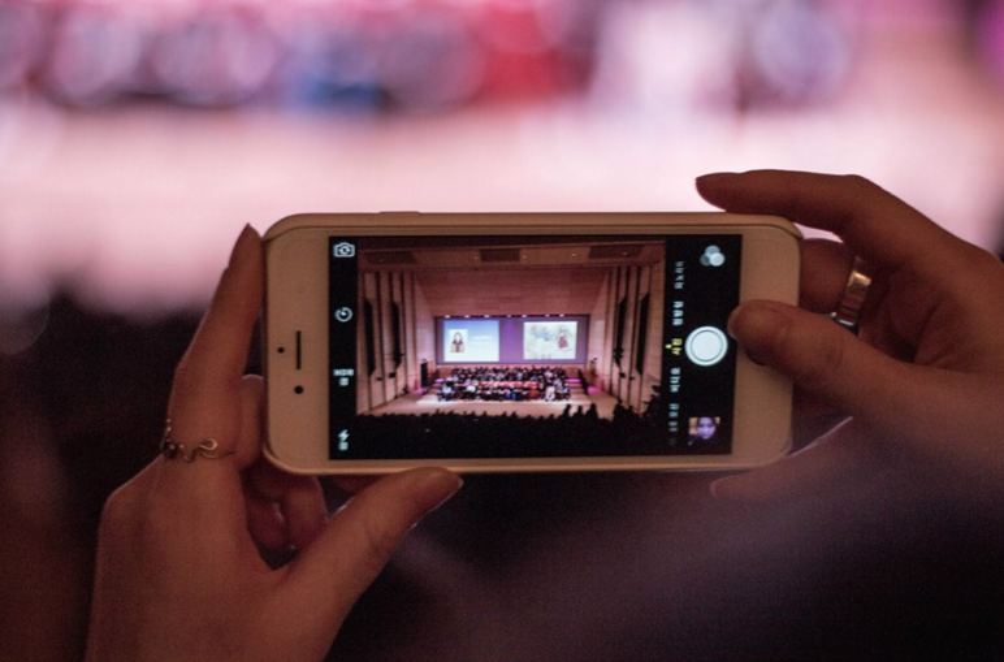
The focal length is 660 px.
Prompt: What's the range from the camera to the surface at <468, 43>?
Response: 239 millimeters

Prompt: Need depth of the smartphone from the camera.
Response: 167 millimeters

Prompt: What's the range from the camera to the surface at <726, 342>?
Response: 168 millimeters

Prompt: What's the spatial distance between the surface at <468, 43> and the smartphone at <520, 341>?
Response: 129 millimeters

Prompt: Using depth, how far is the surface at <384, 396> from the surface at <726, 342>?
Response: 87 millimeters

